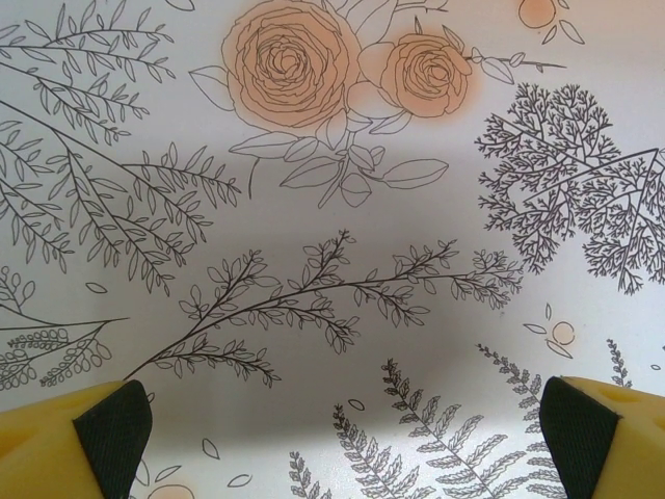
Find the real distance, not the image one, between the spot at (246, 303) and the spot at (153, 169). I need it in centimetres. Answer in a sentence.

Measured point to point, the spot at (246, 303) and the spot at (153, 169) are 4.6 cm apart.

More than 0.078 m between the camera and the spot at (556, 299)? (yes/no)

yes

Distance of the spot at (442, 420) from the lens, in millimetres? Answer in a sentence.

The depth of the spot at (442, 420) is 120 mm.

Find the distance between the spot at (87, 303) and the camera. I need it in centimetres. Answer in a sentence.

Seen from the camera, the spot at (87, 303) lies at a depth of 11.0 cm.

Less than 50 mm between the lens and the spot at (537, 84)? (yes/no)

no

